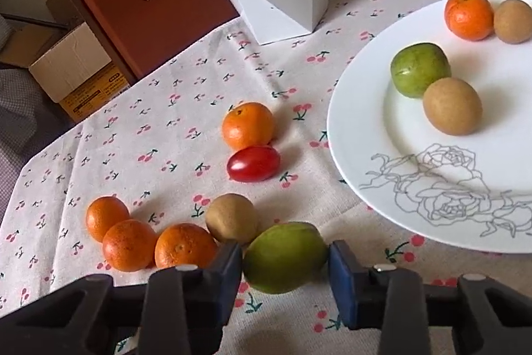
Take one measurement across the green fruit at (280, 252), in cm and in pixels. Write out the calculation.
Real size ≈ 2.4 cm
Edges: (267, 227), (299, 287)
Size in pixels = √((299 − 267)² + (287 − 227)²) = 68 px
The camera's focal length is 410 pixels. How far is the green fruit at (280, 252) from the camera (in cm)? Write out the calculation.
Distance = focal length × real size / size in pixels = 410 × 2.4 / 68 = 14.5 cm
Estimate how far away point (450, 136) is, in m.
0.191
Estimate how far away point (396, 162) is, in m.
0.188
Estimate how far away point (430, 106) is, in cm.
18.5
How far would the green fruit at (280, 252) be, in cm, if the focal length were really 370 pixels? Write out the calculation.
Distance = focal length × real size / size in pixels = 370 × 2.4 / 68 = 13.1 cm
